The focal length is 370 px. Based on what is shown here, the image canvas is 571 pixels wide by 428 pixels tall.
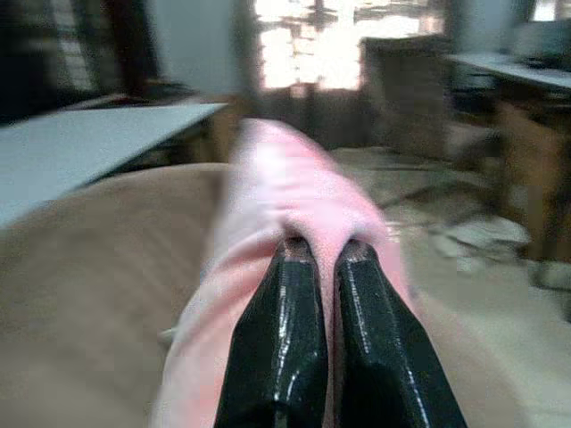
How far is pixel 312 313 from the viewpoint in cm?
6.5

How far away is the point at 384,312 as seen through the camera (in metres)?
0.066

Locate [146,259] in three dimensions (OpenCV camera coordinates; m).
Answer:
(-0.220, 0.069, 0.566)

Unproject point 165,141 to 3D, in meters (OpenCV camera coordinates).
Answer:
(-0.317, -0.187, 0.937)

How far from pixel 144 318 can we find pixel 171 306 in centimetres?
5.4

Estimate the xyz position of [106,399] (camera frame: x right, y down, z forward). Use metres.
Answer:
(-0.208, 0.211, 0.415)

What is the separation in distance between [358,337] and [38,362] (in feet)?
1.468

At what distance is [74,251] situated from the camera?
1.621ft

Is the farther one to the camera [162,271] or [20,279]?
[162,271]

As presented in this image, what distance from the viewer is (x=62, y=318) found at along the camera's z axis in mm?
432

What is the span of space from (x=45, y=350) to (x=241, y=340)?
0.439 meters

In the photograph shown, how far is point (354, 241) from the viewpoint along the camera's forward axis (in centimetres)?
9.2

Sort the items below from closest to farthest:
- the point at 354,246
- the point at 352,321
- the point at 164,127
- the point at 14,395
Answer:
the point at 352,321 → the point at 354,246 → the point at 14,395 → the point at 164,127

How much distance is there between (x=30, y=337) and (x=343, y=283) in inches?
17.78

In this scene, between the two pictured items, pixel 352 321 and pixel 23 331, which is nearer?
pixel 352 321

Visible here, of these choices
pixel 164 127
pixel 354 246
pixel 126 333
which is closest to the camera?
pixel 354 246

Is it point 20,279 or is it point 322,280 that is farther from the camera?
point 20,279

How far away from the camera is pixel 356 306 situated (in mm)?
67

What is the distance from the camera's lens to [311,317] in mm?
64

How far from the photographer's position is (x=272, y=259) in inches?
3.16

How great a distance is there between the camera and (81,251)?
50.0 cm

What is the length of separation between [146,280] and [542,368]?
1.030 m

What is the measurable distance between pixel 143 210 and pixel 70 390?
0.945ft
